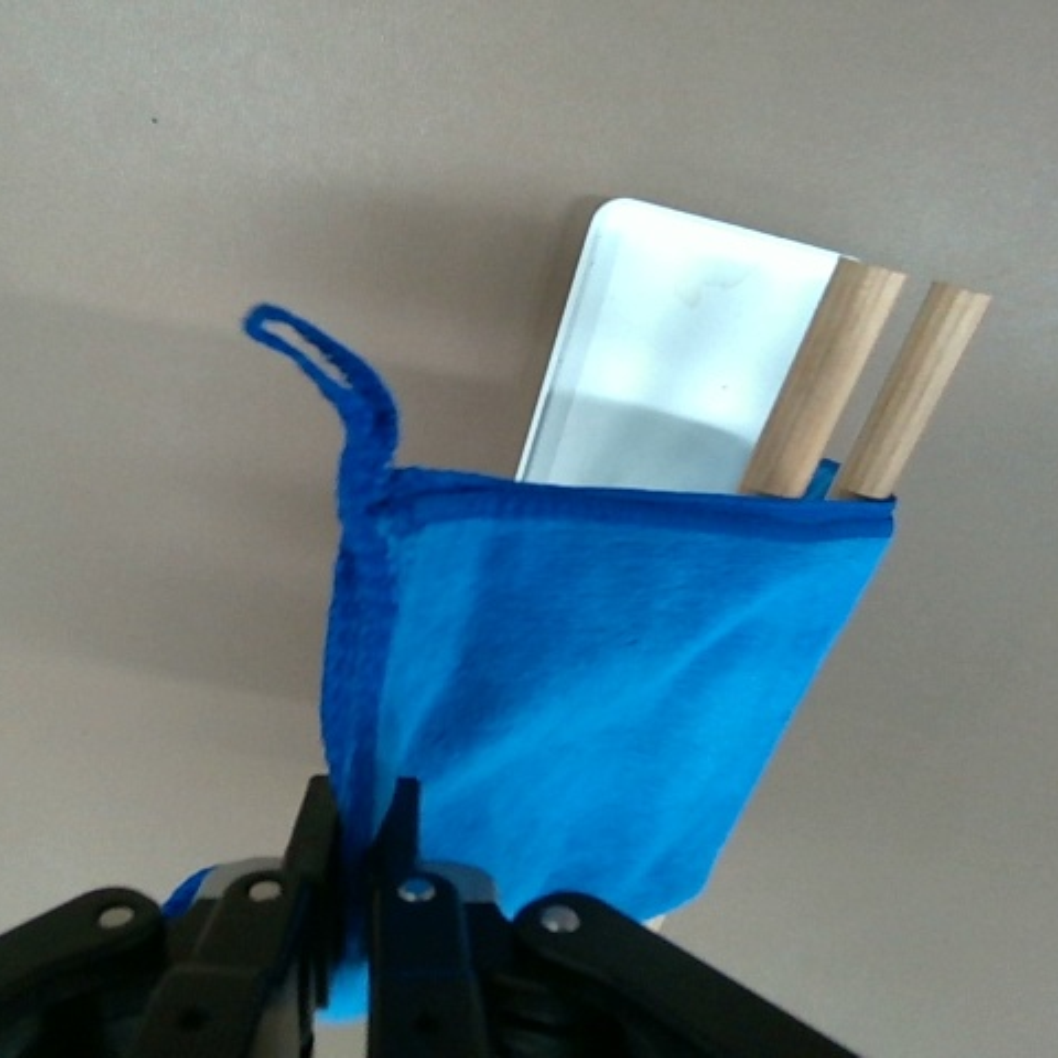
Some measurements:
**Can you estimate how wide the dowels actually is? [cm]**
1.5 cm

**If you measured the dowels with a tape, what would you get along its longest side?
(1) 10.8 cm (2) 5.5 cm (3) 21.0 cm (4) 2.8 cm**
(2) 5.5 cm

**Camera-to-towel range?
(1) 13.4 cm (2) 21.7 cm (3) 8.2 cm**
(2) 21.7 cm

